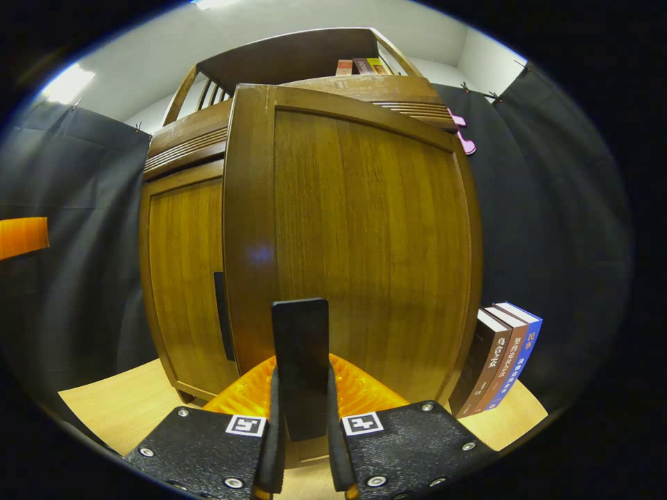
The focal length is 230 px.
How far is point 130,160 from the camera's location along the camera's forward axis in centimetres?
62.9

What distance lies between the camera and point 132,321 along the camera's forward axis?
2.133ft

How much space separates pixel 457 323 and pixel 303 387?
0.243 meters

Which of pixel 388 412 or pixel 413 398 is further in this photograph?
pixel 413 398

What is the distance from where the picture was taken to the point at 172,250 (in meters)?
0.275

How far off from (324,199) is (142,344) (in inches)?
45.04

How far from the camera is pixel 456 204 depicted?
246mm

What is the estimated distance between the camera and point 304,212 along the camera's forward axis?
185 mm

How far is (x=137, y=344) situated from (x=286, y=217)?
3.668ft

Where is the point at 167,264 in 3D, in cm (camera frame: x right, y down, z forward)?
(-25.9, 2.6, 27.8)

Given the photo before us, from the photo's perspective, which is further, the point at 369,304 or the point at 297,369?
the point at 369,304

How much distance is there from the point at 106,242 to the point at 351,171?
1037 mm

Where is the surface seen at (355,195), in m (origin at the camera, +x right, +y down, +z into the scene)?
(0.022, -0.058, 0.204)

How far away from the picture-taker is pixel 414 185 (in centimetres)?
22.6

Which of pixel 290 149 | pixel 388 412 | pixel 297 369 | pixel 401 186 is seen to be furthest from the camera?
pixel 401 186

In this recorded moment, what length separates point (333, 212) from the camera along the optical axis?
196 millimetres

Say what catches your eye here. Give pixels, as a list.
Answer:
- dark slim handle (221, 316)

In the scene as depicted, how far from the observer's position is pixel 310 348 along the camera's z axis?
0.110 m
